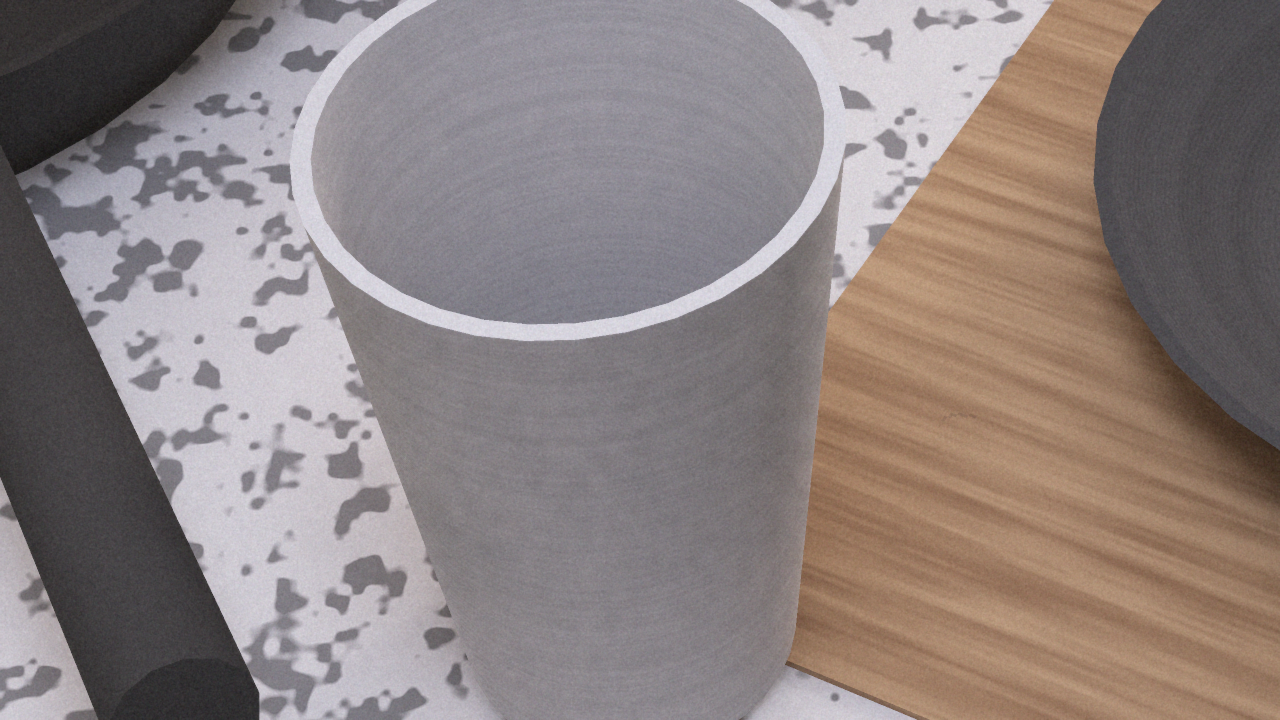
whether the cup @ 609,436 is farther from the viewer than pixel 1085,365
(A) No
(B) Yes

(A)

distance camera pixel 386,478
(A) 57 cm
(B) 9 cm
(C) 31 cm
(D) 16 cm

(A)

What's the 3D distance pixel 528,682 to the cup @ 609,436?
(A) 7 cm
(B) 4 cm

(A)

